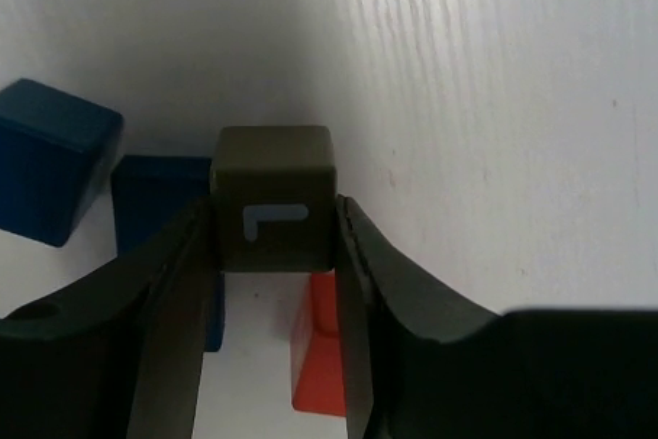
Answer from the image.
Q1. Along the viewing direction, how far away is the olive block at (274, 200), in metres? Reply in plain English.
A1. The distance from the camera to the olive block at (274, 200) is 0.133 metres.

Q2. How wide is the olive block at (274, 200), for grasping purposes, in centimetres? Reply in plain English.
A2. Width-wise, the olive block at (274, 200) comes in at 2.9 centimetres.

